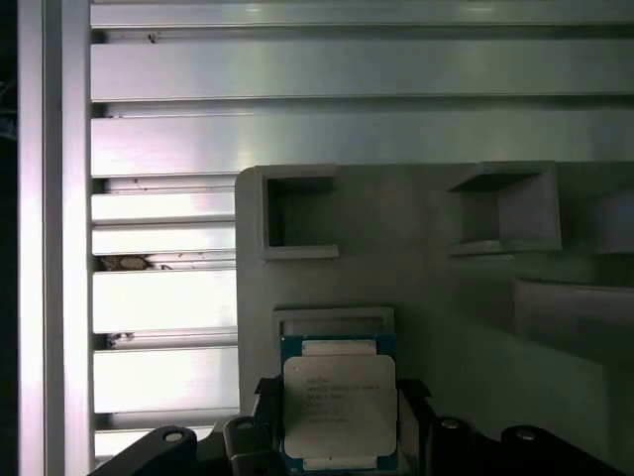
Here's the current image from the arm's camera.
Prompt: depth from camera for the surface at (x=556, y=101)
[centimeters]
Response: 21.2 cm

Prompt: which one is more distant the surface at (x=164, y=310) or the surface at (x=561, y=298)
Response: the surface at (x=164, y=310)

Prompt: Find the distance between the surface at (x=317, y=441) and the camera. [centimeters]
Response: 14.1 cm

